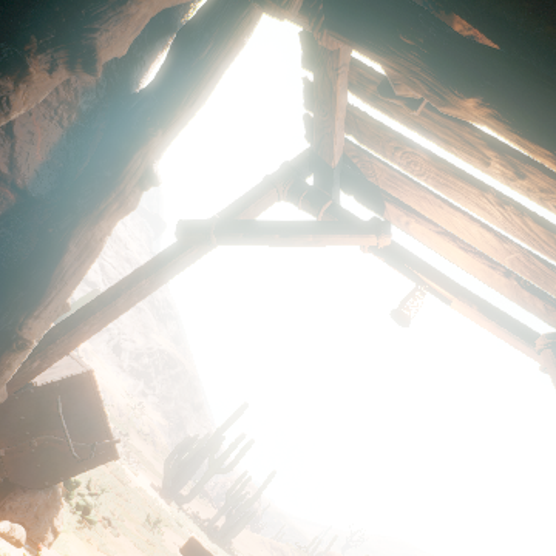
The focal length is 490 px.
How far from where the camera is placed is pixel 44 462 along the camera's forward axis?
4.99 m

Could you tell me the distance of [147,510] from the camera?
46.6 feet

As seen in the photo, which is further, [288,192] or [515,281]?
[288,192]

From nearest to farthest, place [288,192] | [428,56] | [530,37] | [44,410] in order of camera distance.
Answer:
[530,37], [428,56], [44,410], [288,192]

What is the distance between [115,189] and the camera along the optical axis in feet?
12.2

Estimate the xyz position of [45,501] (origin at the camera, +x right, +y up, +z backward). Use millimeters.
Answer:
(-2271, -2250, -5111)

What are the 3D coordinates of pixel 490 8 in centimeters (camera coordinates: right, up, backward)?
(122, 152, -281)

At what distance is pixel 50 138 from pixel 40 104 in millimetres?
235

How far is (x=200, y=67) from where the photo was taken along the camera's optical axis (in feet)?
12.0

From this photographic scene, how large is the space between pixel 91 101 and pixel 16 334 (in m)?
1.67

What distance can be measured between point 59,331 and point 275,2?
3372 millimetres

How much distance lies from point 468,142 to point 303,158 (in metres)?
2.36

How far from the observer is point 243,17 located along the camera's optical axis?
3.67m

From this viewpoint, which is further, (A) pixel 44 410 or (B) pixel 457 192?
(A) pixel 44 410

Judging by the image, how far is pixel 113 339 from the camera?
52405 millimetres

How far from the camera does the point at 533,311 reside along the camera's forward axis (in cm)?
461

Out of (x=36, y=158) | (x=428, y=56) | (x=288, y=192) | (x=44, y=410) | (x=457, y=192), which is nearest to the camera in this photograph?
(x=428, y=56)

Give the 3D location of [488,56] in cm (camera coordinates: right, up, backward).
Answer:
(126, 130, -289)

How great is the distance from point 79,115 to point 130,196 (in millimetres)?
591

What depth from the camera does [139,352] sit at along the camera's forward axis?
54279 mm

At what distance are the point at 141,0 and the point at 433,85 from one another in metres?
1.77

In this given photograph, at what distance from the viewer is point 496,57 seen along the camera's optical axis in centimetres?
288

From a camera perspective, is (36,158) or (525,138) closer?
(525,138)
